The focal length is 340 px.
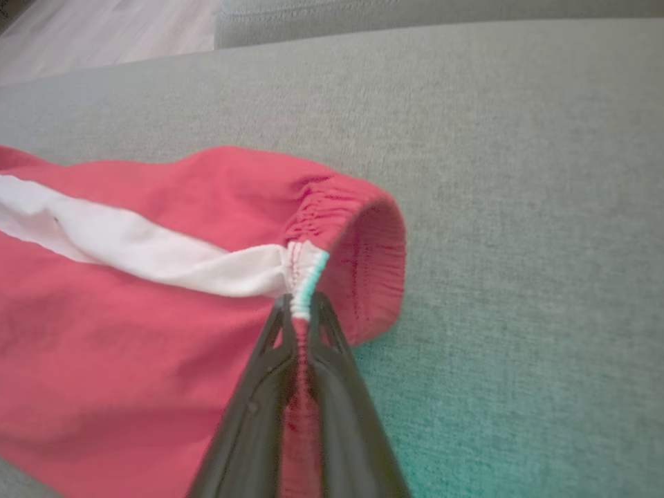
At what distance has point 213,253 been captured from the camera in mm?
113

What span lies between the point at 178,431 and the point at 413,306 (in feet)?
0.310

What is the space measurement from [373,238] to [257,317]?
0.151 feet

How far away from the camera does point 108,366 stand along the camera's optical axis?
4.23 inches

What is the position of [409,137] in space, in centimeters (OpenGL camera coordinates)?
(3.8, 5.5, -18.0)

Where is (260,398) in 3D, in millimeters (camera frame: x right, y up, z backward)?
(-14, -30, -66)

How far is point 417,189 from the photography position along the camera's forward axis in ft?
0.527

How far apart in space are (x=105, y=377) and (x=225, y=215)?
0.070 meters

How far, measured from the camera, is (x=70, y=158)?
221mm

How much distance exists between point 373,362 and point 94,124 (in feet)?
0.860

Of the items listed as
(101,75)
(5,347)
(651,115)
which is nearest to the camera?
(5,347)

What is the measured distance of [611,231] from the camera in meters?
0.139

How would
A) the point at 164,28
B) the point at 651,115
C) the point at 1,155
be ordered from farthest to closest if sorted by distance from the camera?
the point at 164,28 → the point at 1,155 → the point at 651,115

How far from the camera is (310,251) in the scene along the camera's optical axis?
0.320 ft

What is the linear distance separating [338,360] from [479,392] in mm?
67

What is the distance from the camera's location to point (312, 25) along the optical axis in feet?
1.249

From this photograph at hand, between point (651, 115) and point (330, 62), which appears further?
point (330, 62)

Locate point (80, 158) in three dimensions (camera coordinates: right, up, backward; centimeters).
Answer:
(-17.0, 6.2, -21.8)

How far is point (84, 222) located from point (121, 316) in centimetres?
4.6

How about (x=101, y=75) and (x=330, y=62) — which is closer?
(x=330, y=62)

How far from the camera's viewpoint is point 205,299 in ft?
0.361

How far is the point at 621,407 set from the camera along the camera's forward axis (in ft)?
0.355

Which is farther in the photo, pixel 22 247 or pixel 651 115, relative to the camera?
pixel 651 115
